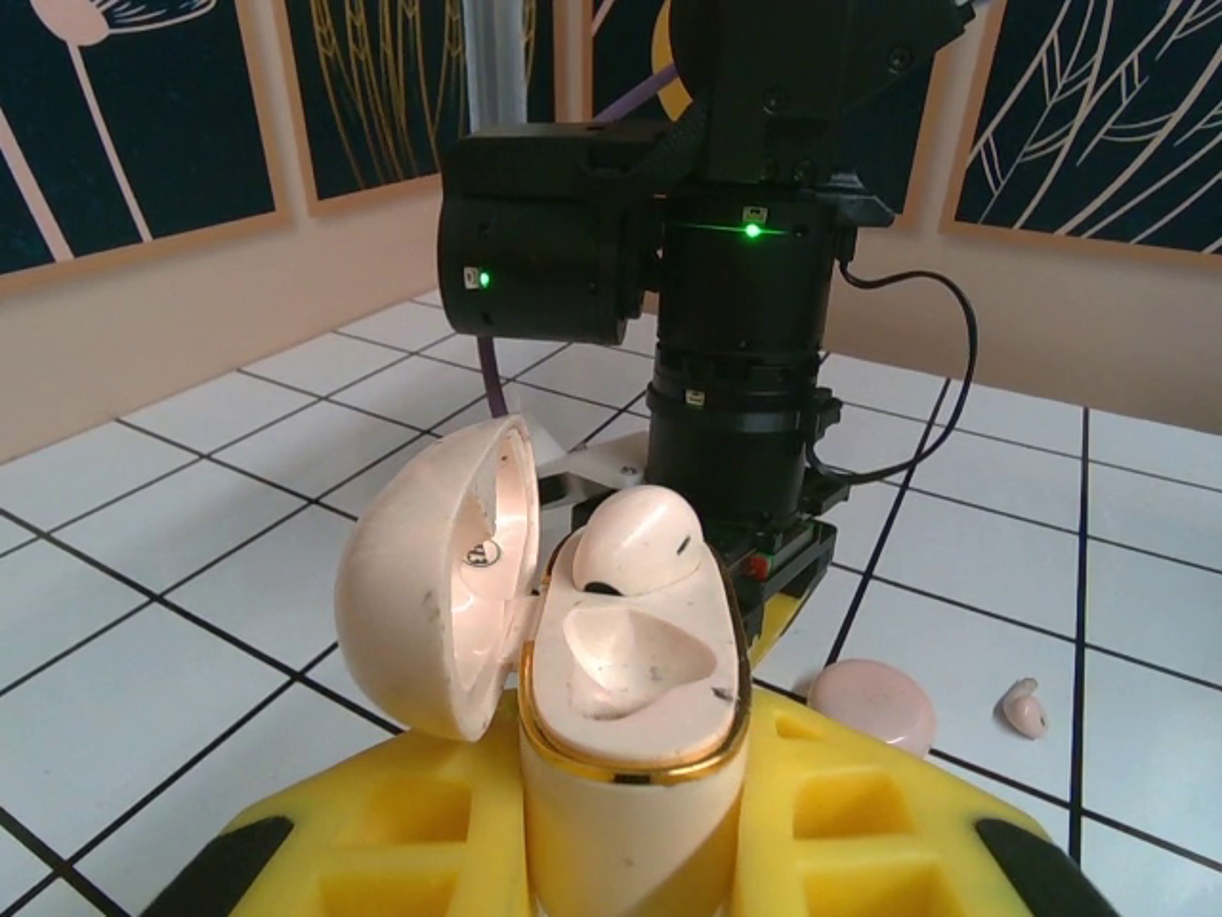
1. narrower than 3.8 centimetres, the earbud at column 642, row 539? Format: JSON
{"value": true}
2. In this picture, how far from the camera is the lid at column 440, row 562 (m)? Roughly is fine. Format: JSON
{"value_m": 0.06}
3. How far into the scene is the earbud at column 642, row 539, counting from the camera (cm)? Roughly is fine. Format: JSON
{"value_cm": 9}
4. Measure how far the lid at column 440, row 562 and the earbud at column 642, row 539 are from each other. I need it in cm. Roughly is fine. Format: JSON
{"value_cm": 3}
